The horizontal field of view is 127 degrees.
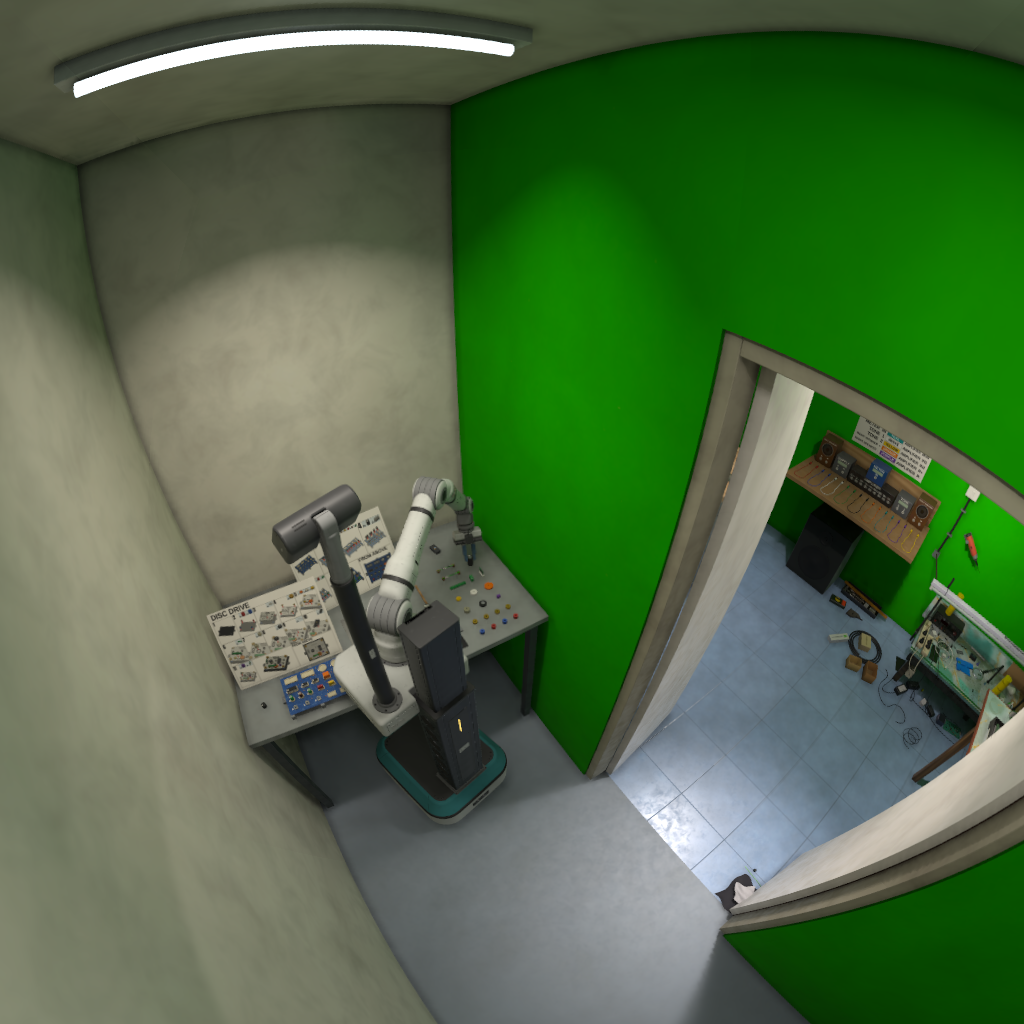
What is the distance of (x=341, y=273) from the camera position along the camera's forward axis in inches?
51.10

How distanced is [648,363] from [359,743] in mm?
2176

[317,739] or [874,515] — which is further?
[874,515]

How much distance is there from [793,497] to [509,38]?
3.590 meters

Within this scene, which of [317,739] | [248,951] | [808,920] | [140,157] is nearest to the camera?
[248,951]

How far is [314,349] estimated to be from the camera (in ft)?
4.573

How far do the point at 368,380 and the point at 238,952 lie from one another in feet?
5.527

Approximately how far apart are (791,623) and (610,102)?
306.9cm

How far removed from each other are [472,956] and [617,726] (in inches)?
47.36

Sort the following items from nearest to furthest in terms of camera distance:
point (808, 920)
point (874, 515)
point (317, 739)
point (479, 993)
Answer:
point (808, 920), point (479, 993), point (317, 739), point (874, 515)

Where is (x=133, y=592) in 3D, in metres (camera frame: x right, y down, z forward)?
(-0.899, 0.191, 0.831)

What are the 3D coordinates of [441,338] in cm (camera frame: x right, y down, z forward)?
(-26.3, -64.7, 163.1)

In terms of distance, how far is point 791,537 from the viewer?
333.6 cm

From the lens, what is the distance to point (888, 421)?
519 mm

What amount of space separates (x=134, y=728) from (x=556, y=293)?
1.346 m

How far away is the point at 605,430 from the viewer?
1109 mm

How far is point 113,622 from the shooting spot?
677mm

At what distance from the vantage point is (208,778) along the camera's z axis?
2.646 feet

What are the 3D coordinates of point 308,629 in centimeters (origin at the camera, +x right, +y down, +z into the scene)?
(-72.0, 41.6, 149.6)

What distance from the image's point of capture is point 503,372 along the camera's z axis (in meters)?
1.440

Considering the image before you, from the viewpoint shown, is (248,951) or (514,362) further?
(514,362)

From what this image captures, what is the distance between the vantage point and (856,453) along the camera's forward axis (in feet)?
8.565

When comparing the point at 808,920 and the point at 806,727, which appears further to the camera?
the point at 806,727
